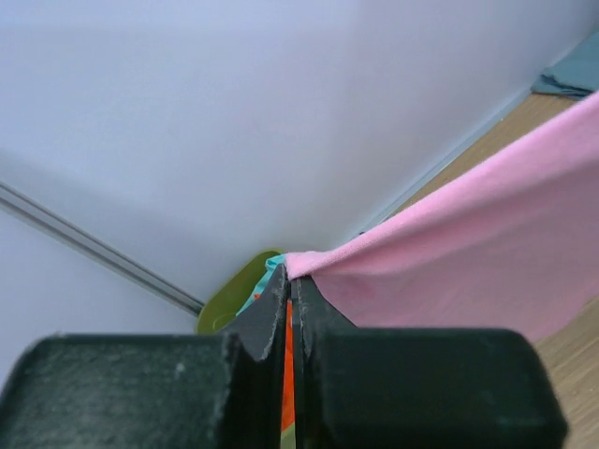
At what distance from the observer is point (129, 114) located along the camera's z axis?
604 millimetres

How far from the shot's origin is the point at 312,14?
628mm

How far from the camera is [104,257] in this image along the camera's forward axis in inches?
27.40

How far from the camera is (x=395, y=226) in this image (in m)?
0.154

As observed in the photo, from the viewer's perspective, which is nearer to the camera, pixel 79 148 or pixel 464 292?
pixel 464 292

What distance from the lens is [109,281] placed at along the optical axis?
686 millimetres

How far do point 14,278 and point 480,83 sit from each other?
95.6 centimetres

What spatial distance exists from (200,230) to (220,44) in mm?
359

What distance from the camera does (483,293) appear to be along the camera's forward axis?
20.7 centimetres

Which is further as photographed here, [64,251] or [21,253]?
[64,251]

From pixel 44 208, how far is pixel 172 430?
0.742 m

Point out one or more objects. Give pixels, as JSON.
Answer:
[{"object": "pink hem", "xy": [468, 243]}]

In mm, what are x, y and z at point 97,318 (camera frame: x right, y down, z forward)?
(-331, 150, 595)

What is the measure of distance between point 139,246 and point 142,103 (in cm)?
28.5

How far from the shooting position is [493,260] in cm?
19.6

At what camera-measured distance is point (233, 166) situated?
72.1 cm

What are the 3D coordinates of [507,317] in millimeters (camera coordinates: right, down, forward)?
(123, 54, 217)

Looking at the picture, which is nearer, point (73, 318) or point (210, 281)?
point (73, 318)
